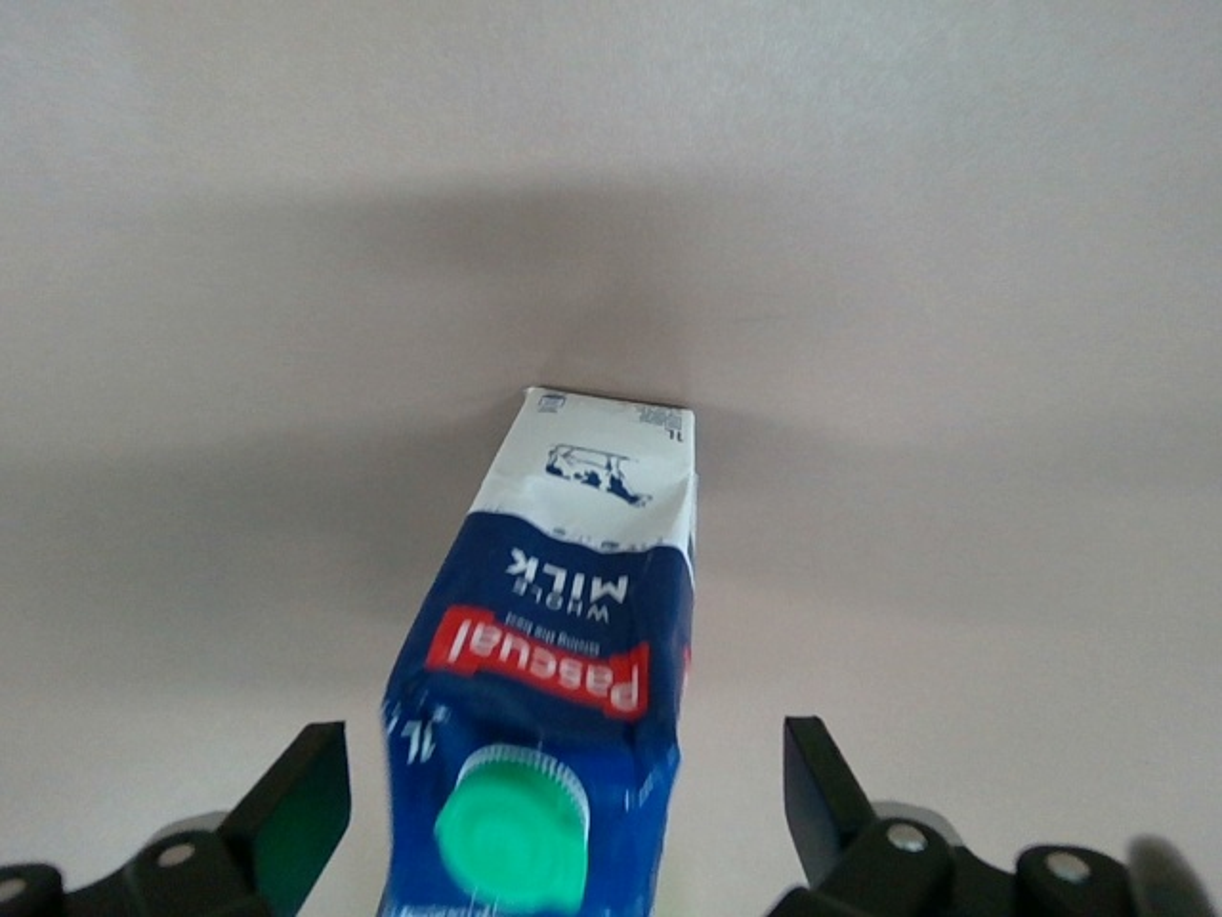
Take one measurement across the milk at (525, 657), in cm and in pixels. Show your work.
True size ≈ 7.3 cm
Opposite edges: (403, 645), (686, 674)
Size in the image = √((686 - 403)² + (674 - 645)²) = 284 px
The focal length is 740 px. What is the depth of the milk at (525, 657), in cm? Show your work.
Distance from the camera = focal length · true size / size in the image = 740 · 7.3 / 284 = 19.0 cm
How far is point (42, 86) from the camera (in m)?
0.286
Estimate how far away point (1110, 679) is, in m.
0.377
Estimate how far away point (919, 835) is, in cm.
10.3
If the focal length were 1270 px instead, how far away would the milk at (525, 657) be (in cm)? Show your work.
Distance from the camera = focal length · true size / size in the image = 1270 · 7.3 / 284 = 32.6 cm
